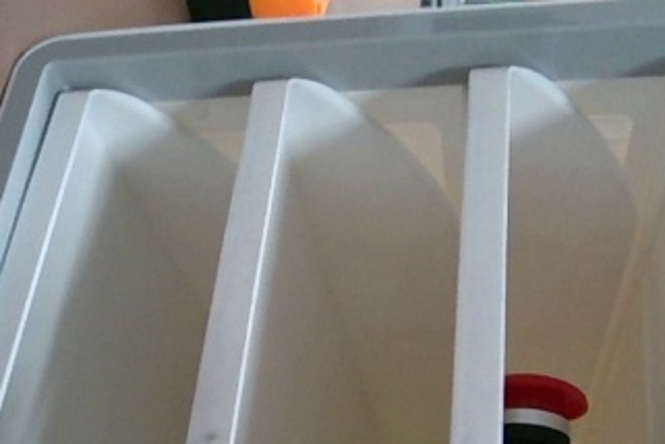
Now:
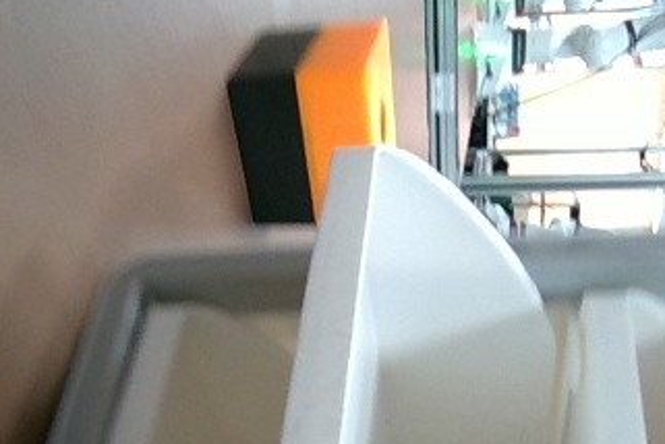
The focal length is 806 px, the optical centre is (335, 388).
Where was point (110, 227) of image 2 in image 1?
[17, 13]
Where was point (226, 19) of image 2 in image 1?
out of view
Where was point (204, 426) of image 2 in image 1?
[122, 216]
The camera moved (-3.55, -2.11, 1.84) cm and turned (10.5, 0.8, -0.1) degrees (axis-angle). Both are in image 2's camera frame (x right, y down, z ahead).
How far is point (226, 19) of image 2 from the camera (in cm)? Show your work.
Match in image 1: out of view, so can't triangulate
Depth ~ 35.8 cm
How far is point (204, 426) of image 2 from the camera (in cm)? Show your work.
Match in image 1: (122, 216)
Lens distortion: small
Without the rotation = (122, 216) rotated by (-10.5, -0.8, 0.1) degrees = (115, 366)
Parallax in x = 115 - 204 = -89 px
Pixels from centre = 115 - 335 = -220 px
Depth = (focal length * move right - pixels from centre * move ahead) / parallax = (806 * (-3.55) - (-220) * 1.84) / (-89) = (-2861.3 - (-404.8)) / (-89) = -2456.5 / (-89) = 27.6 cm
